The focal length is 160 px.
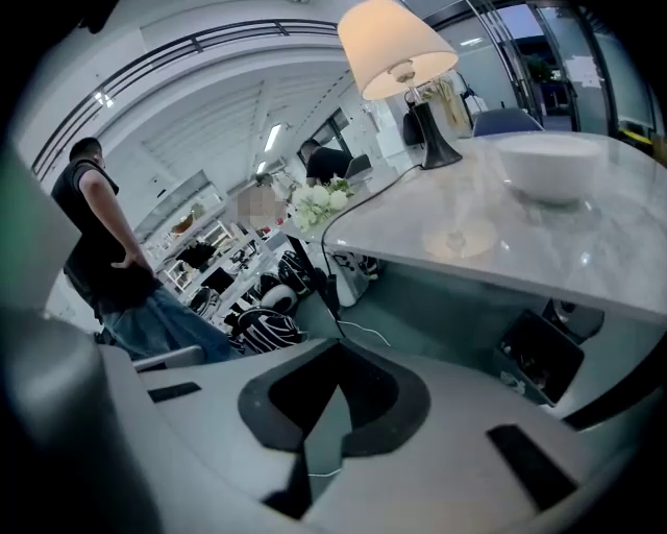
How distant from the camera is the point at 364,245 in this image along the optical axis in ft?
0.548

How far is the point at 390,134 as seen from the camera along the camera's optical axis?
7.464 feet

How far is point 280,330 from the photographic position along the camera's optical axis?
3.127 feet

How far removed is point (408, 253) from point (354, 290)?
93.8 centimetres

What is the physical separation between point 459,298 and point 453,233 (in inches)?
33.71

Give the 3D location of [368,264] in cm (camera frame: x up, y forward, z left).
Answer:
(-1.3, 109.0, -21.7)

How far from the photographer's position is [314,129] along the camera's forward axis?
155.02 inches

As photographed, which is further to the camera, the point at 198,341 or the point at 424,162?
the point at 198,341

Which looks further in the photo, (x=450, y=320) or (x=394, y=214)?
(x=450, y=320)

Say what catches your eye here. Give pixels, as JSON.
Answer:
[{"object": "lamp", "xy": [401, 47]}, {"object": "person", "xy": [99, 240]}]

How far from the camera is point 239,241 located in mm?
1411

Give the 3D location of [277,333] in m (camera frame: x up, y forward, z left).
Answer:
(-0.460, 0.936, 0.388)

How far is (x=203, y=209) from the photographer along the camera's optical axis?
3.877 ft

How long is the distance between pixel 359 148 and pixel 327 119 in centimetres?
183.0

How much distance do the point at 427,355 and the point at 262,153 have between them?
550.8 cm

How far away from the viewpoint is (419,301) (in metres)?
0.841

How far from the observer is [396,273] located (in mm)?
1111

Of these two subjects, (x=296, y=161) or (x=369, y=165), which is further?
(x=296, y=161)
